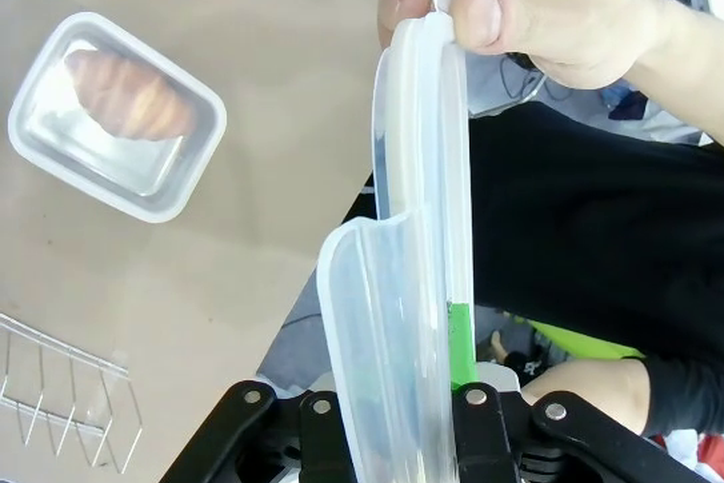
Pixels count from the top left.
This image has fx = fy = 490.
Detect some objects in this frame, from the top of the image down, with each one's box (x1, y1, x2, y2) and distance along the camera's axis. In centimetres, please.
- clear plastic container: [8, 12, 227, 223]; 34.9 cm
- croissant: [64, 49, 196, 141]; 35.7 cm
- metal wire rack: [0, 314, 143, 474]; 39.0 cm

